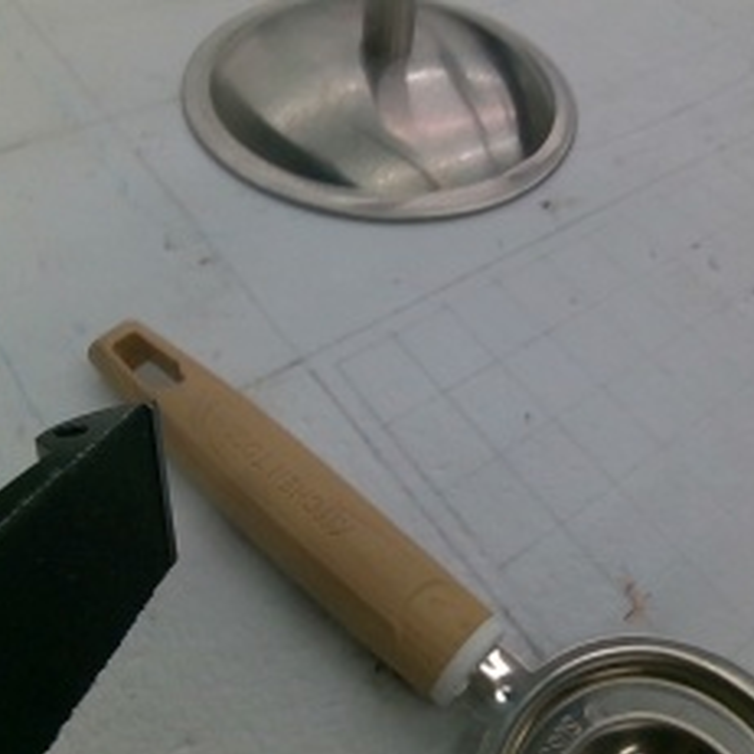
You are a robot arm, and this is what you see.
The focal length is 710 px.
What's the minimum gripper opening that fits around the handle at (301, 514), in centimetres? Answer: I'd say 2.3 centimeters.
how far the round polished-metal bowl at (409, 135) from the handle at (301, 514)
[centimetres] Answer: About 15.4 centimeters, straight-line.
